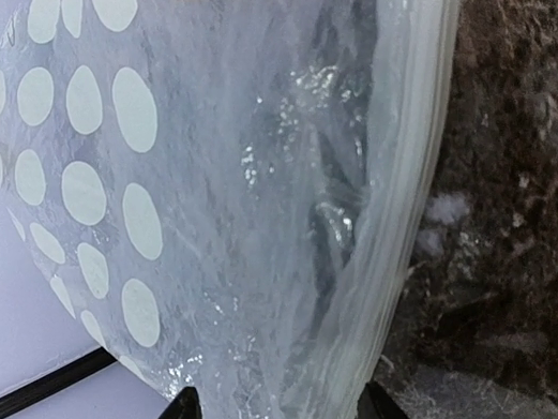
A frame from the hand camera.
What's the range from the camera to the bag at (207, 217)? Report lengths in cm. No need to be exact. Answer: about 11 centimeters
i need the depth for point (164, 88)
Report lengths in cm. No need to be exact. Answer: about 10 centimeters
depth of point (438, 122)
Report lengths in cm. No need to be exact. Answer: about 6 centimeters
In this image, which is closer: point (289, 132) or point (184, 239)? Answer: point (289, 132)
Let me know the depth of point (254, 302). Report lengths in cm. No need to be exact. Answer: about 11 centimeters
how far is point (254, 302) from the bag at (207, 217) in real life
Report lengths in cm. No need to be exact. Answer: about 3 centimeters
